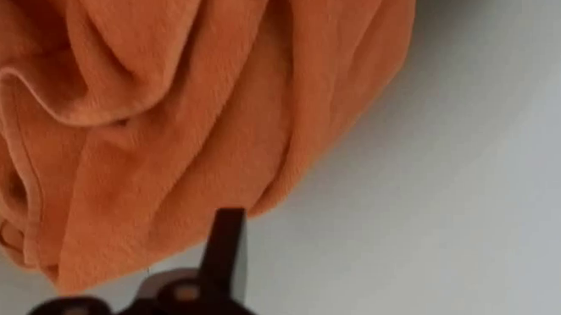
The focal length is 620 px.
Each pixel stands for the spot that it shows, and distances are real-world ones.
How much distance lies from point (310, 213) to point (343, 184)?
0.123 ft

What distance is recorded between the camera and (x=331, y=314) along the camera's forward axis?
507 mm

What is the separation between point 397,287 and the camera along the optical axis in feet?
1.61

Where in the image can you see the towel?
(169, 67)

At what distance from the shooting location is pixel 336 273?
1.675ft

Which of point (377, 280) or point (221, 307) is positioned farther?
point (377, 280)

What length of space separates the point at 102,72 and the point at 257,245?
0.962 ft

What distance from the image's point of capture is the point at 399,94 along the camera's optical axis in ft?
1.68

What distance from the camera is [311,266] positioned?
51.8 cm

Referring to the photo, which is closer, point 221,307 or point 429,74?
point 221,307

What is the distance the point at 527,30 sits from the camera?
485 millimetres

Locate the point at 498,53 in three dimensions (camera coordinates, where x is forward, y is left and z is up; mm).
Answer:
(490, -173, 82)

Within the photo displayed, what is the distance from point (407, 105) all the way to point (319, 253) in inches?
5.61

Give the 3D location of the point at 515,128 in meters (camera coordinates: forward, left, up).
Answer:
(0.483, -0.184, 0.023)

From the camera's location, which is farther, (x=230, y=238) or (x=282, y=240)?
(x=282, y=240)

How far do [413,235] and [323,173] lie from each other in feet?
0.30

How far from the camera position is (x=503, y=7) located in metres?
0.49

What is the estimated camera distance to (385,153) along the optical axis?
50.9 cm
